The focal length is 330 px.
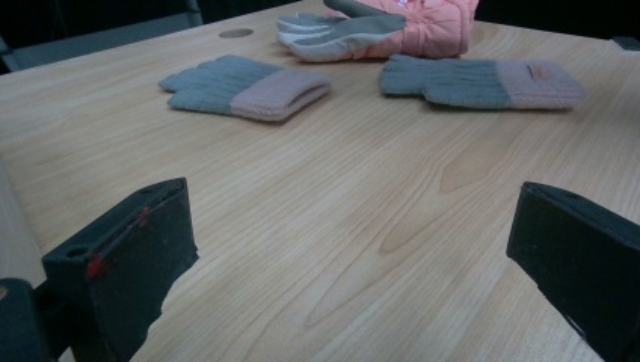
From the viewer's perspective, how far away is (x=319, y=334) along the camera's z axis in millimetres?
127

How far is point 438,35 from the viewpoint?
330 mm

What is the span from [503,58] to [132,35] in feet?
5.032

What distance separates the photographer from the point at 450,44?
0.333 metres

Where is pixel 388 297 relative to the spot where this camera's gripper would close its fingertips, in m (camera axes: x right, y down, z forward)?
(0.019, 0.043, 0.026)

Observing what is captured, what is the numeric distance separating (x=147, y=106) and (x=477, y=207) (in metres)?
0.281

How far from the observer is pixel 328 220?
0.572ft

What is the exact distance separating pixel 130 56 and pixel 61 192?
10.89 inches

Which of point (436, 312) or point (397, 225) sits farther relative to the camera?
point (397, 225)

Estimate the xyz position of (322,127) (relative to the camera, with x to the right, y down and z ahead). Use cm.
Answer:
(0.3, -4.1, 25.1)

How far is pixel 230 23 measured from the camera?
0.520m

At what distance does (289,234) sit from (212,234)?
4.0 centimetres

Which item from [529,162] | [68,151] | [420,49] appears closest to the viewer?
[529,162]

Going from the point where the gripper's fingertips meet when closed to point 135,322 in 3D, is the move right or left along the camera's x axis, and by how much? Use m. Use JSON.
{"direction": "left", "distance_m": 0.049}

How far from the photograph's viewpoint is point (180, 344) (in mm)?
126

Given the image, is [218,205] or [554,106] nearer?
[218,205]

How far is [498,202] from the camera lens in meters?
0.180

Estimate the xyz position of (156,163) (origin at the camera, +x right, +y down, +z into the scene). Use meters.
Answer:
(-0.111, -0.012, 0.223)

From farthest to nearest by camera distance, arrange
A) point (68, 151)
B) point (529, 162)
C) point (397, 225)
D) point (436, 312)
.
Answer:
1. point (68, 151)
2. point (529, 162)
3. point (397, 225)
4. point (436, 312)

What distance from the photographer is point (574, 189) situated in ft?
0.612

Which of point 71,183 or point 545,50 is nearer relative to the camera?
point 71,183

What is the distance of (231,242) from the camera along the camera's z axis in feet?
0.543

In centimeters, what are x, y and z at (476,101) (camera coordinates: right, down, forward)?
(12.5, -6.2, 25.7)

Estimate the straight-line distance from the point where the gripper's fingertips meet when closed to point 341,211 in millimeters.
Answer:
68

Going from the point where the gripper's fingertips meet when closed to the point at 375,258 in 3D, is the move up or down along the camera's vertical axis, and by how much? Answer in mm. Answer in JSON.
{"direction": "down", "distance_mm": 30}

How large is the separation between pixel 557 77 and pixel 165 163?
317mm

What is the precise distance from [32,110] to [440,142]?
0.356 metres
